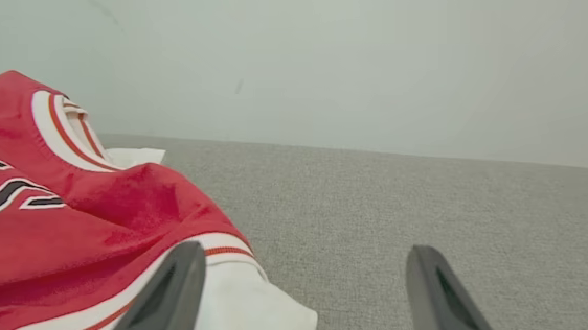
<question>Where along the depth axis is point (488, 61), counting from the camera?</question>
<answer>626 mm</answer>
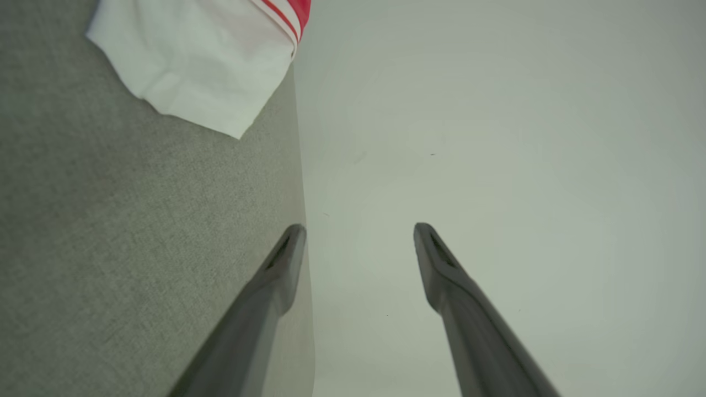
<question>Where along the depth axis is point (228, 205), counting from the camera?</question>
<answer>188 mm</answer>
